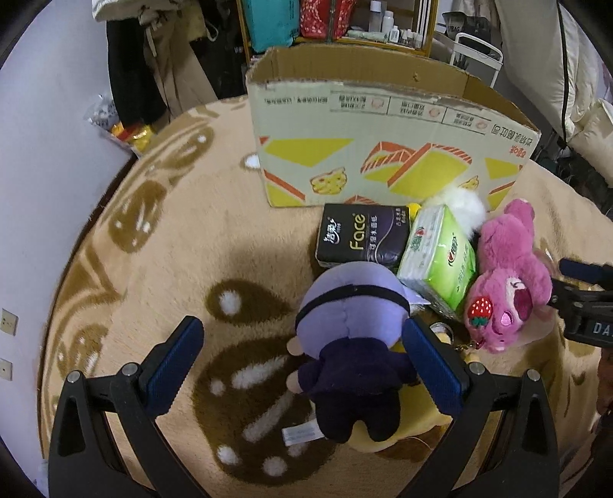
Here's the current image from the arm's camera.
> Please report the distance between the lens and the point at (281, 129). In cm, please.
It's 13.4 cm away.
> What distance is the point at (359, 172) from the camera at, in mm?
Depth: 167 mm.
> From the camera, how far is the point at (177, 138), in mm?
It's 310 mm away.
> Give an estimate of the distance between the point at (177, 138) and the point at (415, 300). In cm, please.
Straight line: 38.5 cm.
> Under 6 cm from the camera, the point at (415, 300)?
No
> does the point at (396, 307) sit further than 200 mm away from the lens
No
